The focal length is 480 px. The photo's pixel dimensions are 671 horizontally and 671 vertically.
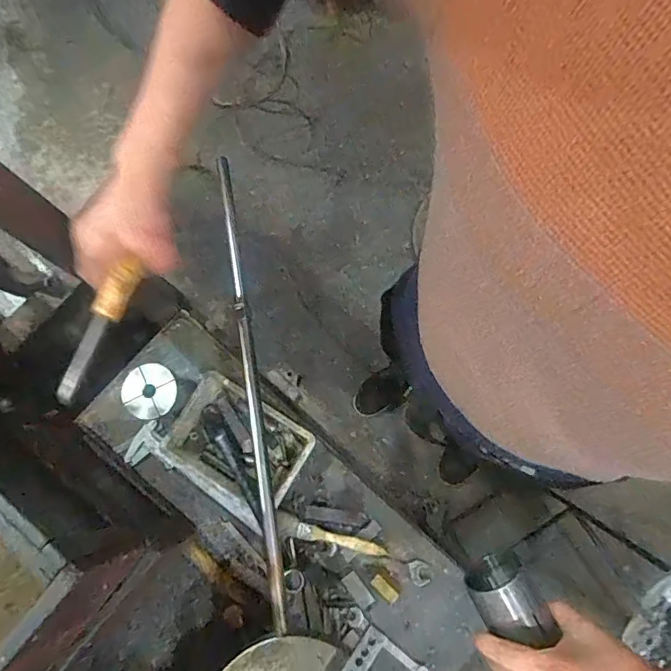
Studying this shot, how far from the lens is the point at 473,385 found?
362 mm

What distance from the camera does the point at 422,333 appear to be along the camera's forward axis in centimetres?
40.7

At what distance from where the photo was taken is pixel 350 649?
22.55 inches

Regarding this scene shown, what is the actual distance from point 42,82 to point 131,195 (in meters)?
1.83

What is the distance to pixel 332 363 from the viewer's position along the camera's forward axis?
143.6cm

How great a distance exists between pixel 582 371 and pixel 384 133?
1485 mm

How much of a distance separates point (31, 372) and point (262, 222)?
976 mm

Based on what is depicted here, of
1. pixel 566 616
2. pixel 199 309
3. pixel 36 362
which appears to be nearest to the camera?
pixel 566 616

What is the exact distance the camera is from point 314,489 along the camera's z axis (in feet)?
2.13

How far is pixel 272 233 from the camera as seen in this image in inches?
61.75

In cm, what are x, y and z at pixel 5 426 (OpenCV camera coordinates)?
(-47.2, 13.0, 69.0)

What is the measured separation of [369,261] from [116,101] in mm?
1085

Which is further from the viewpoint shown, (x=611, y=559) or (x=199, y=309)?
(x=199, y=309)

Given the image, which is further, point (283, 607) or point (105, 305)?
point (283, 607)

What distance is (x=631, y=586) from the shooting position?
1.17m

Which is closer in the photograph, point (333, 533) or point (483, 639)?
point (483, 639)

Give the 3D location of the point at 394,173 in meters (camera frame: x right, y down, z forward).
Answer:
(0.189, -0.523, 1.558)

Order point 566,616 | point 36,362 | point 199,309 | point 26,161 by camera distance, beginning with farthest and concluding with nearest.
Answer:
point 26,161 → point 199,309 → point 36,362 → point 566,616

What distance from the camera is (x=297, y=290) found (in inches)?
59.47

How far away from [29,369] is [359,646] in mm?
603

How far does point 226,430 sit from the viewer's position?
662 mm

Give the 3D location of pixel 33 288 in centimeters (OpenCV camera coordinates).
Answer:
(-46.8, -7.2, 74.7)

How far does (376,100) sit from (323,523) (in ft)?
4.59
